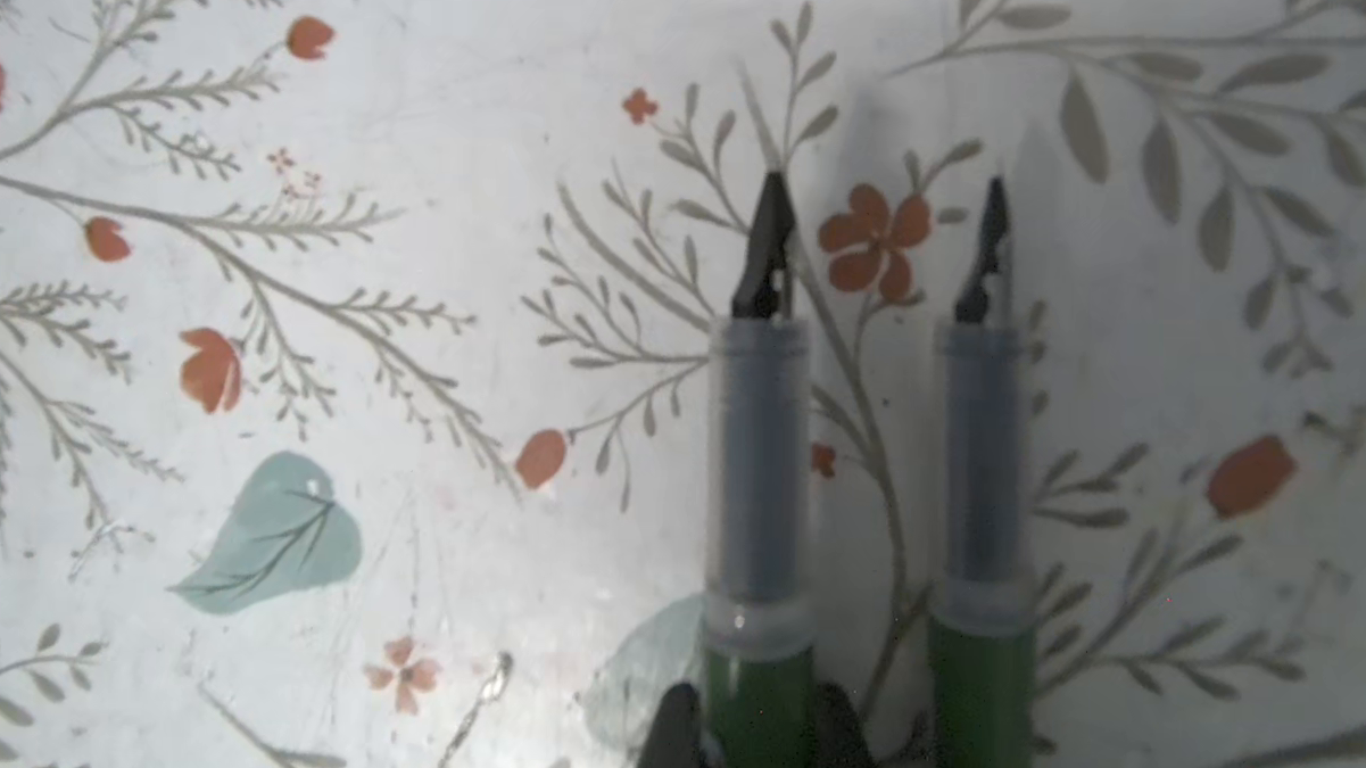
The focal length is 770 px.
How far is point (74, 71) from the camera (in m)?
0.112
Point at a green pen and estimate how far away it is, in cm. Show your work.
Pixel: (985, 574)
Endpoints: (934, 585), (1034, 585)
Size in the image = 1034 - 934 = 100 px
True size ~ 1.1 cm
Distance from the camera = focal length * true size / size in the image = 770 * 1.1 / 100 = 8.5 cm
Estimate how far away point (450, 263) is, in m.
0.103
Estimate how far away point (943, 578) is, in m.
0.085
